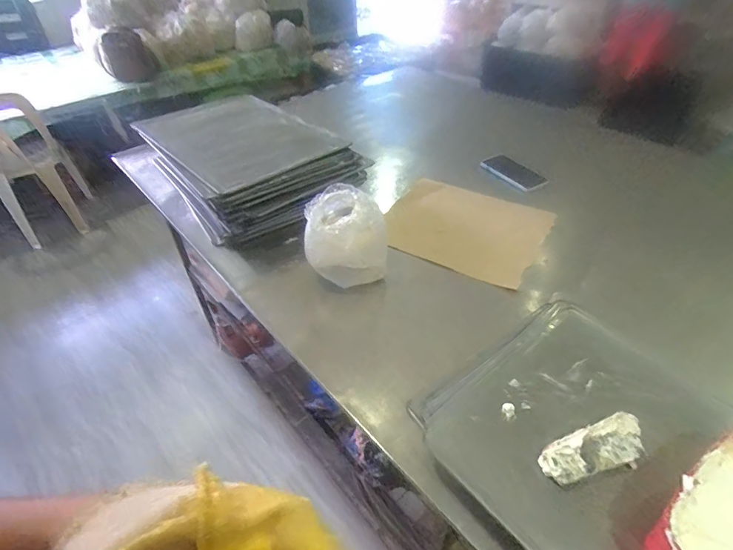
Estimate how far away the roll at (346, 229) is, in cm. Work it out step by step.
Edge pixels: (345, 183), (345, 288)
Physical size ≈ 18.9 cm
Size in the image = 288 − 183 = 105 px
Focal length ≈ 420 px
Depth = focal length × physical size / size in the image = 420 × 18.9 / 105 = 75.6 cm
